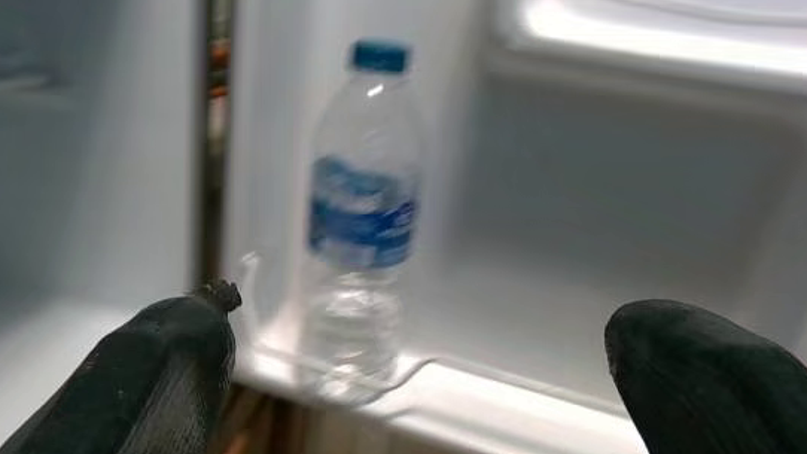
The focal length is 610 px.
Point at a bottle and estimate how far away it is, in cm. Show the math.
Position in the image: (361, 279)
Edge pixels: (345, 401), (380, 43)
Apparent span = √((380 - 345)² + (401 - 43)²) = 360 px
Real span ≈ 22.3 cm
Depth = focal length × real span / apparent span = 610 × 22.3 / 360 = 37.8 cm
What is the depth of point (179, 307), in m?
0.09
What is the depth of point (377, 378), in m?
0.40
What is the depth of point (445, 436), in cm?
38.5
